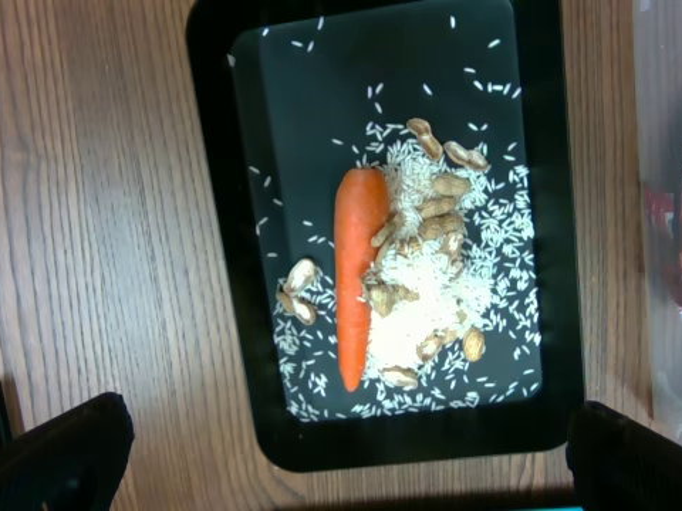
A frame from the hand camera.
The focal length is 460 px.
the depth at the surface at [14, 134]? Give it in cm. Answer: 29.3
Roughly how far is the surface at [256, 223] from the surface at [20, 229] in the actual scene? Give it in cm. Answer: 15.7
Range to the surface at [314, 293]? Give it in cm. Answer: 28.9
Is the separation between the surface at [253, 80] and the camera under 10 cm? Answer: no
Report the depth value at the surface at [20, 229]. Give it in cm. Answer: 30.2
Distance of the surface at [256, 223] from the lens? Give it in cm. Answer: 28.8
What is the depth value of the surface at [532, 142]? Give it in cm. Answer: 26.7
